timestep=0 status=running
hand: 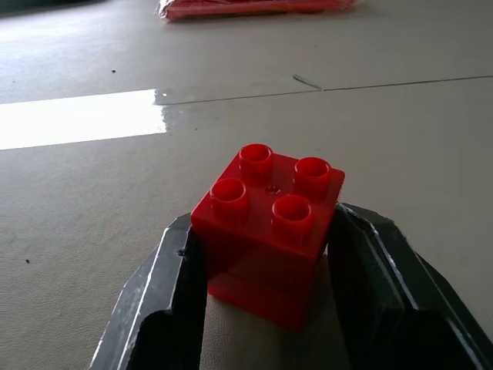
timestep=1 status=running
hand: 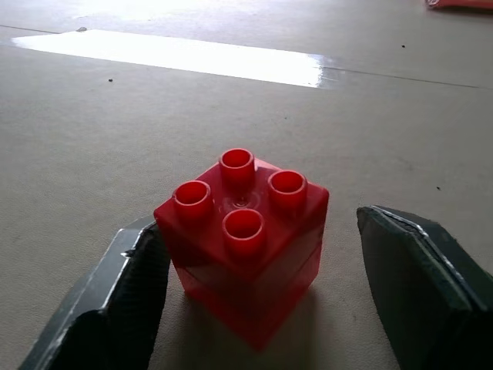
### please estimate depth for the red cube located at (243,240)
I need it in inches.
2.5 inches

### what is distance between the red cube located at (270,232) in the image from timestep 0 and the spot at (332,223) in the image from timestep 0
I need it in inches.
1.0 inches

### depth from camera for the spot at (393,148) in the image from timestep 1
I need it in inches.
5.7 inches

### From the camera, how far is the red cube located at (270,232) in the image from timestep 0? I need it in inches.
2.9 inches

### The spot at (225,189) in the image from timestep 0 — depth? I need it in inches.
3.2 inches

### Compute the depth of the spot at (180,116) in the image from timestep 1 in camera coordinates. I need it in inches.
6.6 inches

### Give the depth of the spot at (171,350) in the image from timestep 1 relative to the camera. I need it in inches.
3.3 inches

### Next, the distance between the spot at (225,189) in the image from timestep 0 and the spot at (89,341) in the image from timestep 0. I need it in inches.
2.3 inches

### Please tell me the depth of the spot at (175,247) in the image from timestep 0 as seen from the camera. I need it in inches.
2.9 inches

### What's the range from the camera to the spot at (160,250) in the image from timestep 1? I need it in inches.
3.3 inches

